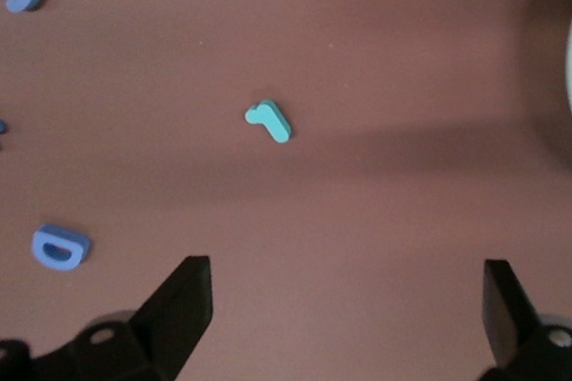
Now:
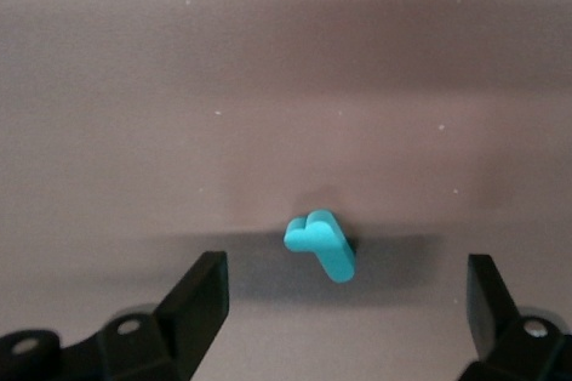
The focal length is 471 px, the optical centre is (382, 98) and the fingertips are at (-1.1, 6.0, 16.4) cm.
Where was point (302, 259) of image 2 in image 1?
[255, 127]
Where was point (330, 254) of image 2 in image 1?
[271, 123]
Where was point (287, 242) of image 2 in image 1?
[247, 118]
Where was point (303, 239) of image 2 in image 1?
[257, 116]
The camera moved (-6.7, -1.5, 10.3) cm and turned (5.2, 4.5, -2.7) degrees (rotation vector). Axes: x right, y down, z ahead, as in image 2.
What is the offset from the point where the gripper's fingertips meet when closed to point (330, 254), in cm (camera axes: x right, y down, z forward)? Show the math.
Same point in image 1: (271, 123)
Lens distortion: small
Corrected for the turn = (271, 123) rotated by (-5.2, -4.5, 2.7) degrees = (228, 161)
Shift in x = 228 − 330 = -102 px
Pixels from centre = 228 − 382 = -154 px
Depth = (focal length × move right − pixels from centre × move ahead) ÷ shift = (471 × (-6.7) − (-154) × 10.3) ÷ (-102) = (-3155.7 − (-1586.2)) ÷ (-102) = -1569.5 ÷ (-102) = 15.4 cm
Right of the camera = (x − centre x) × depth ÷ focal length = (330 − 382) × 15.4 ÷ 471 = -1.7 cm
Down from the camera = (y − centre y) × depth ÷ focal length = (254 − 98) × 15.4 ÷ 471 = 5.1 cm
From the fingertips = (right, down, depth) − fingertips = (-1.7, 5.1, 15.4) − (-1.1, 6.0, 16.4) = (-0.6, -0.9, -1.0) cm
Between the fingers? yes
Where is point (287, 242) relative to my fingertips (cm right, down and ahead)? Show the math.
Same point in image 1: (247, 118)
Lens distortion: small
Corrected for the turn = (247, 118) rotated by (-5.2, -4.5, 2.7) degrees = (203, 155)
Shift in y = 155 − 242 = -87 px
Pixels from centre = 155 − 98 = 57 px
Depth = (focal length × move down − pixels from centre × move ahead) ÷ shift = (471 × (-1.5) − 57 × 10.3) ÷ (-87) = (-706.5 − 587.1) ÷ (-87) = -1293.6 ÷ (-87) = 14.9 cm
Right of the camera = (x − centre x) × depth ÷ focal length = (287 − 382) × 14.9 ÷ 471 = -3.0 cm
Down from the camera = (y − centre y) × depth ÷ focal length = (242 − 98) × 14.9 ÷ 471 = 4.6 cm
From the fingertips = (right, down, depth) − fingertips = (-3.0, 4.6, 14.9) − (-1.1, 6.0, 16.4) = (-1.9, -1.4, -1.5) cm
Between the fingers? maybe
